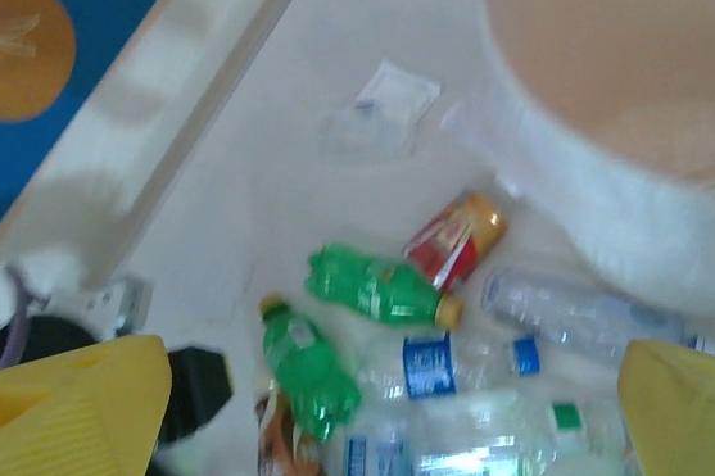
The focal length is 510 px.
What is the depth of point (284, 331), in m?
0.49
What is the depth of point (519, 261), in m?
0.49
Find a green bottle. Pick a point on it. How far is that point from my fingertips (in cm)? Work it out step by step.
Where the fingertips would meet: pixel (395, 362), depth ≈ 9.4 cm
Green bottle: pixel (385, 290), depth ≈ 46.2 cm
Forward = object depth − fingertip depth = 46.2 − 9.4 = 36.8 cm
Right of the fingertips ≈ -0.3 cm
Down from the fingertips ≈ 6.5 cm
Straight-line distance = √(forward² + right² + down²) = √(36.8² + (-0.3)² + 6.5²) = 37.4 cm
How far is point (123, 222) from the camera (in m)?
0.72
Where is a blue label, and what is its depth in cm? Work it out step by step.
Position in the image: (425, 358)
Opposite edges: (424, 340), (432, 396)
Size in pixels = √((432 − 424)² + (396 − 340)²) = 57 px
True size ≈ 4.5 cm
Distance = focal length × true size ÷ size in pixels = 510 × 4.5 ÷ 57 = 40.3 cm
